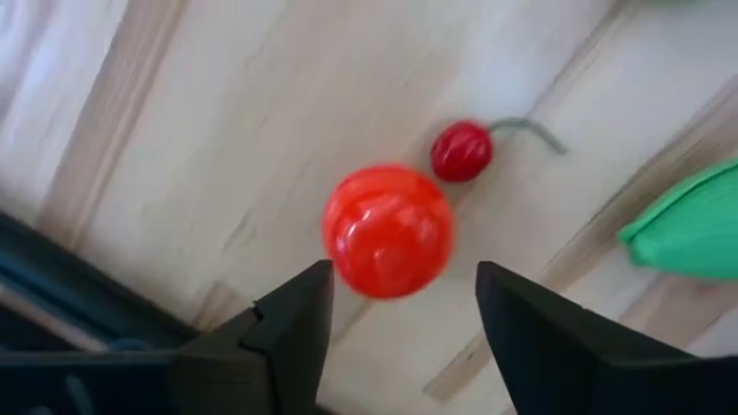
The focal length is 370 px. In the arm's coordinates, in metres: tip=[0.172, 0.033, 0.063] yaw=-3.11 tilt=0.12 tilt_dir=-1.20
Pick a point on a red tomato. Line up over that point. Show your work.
Red tomato: pixel (388, 219)
Where the gripper would land: (403, 242)
Gap right in the picture: about -0.006 m
Gap up in the picture: about 0.009 m
Picture right, in the arm's axes = (cos(yaw), sin(yaw)) = (cos(-3.11), sin(-3.11)) = (-1.000, -0.032)
Picture up, in the arm's axes = (-sin(yaw), cos(yaw)) = (0.032, -1.000)
Move = gap right * picture right + gap up * picture up = -0.006 * (-1.000, -0.032) + 0.009 * (0.032, -1.000) = (0.006, -0.009) m
Goal = tip + move = (0.172, 0.033) + (0.006, -0.009) = (0.178, 0.024) m
Distance to move = sqrt(0.006^2 + (-0.009)^2) = 0.011 m
Lined up before moving (within 0.02 m)? 0.011 < 0.02, so yes
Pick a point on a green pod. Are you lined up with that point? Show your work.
Green pod: pixel (680, 240)
Where the gripper would land: (403, 242)
Gap right in the picture: about 0.112 m
Gap up in the picture: about -0.003 m
Picture right, in the arm's axes = (cos(yaw), sin(yaw)) = (cos(-3.11), sin(-3.11)) = (-1.000, -0.032)
Picture up, in the arm's axes = (-sin(yaw), cos(yaw)) = (0.032, -1.000)
Move = gap right * picture right + gap up * picture up = 0.112 * (-1.000, -0.032) + (-0.003) * (0.032, -1.000) = (-0.112, -0.001) m
Goal = tip + move = (0.172, 0.033) + (-0.112, -0.001) = (0.060, 0.032) m
Distance to move = sqrt((-0.112)^2 + (-0.001)^2) = 0.112 m
Lined up (within 0.02 m)? 0.112 >= 0.02, so no
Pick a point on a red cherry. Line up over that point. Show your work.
Red cherry: pixel (462, 150)
Where the gripper would land: (403, 242)
Gap right in the picture: about 0.025 m
Gap up in the picture: about 0.033 m
Picture right, in the arm's axes = (cos(yaw), sin(yaw)) = (cos(-3.11), sin(-3.11)) = (-1.000, -0.032)
Picture up, in the arm's axes = (-sin(yaw), cos(yaw)) = (0.032, -1.000)
Move = gap right * picture right + gap up * picture up = 0.025 * (-1.000, -0.032) + 0.033 * (0.032, -1.000) = (-0.024, -0.034) m
Goal = tip + move = (0.172, 0.033) + (-0.024, -0.034) = (0.148, -0.001) m
Distance to move = sqrt((-0.024)^2 + (-0.034)^2) = 0.042 m
Lined up before moving (within 0.02 m)? 0.042 >= 0.02, so no
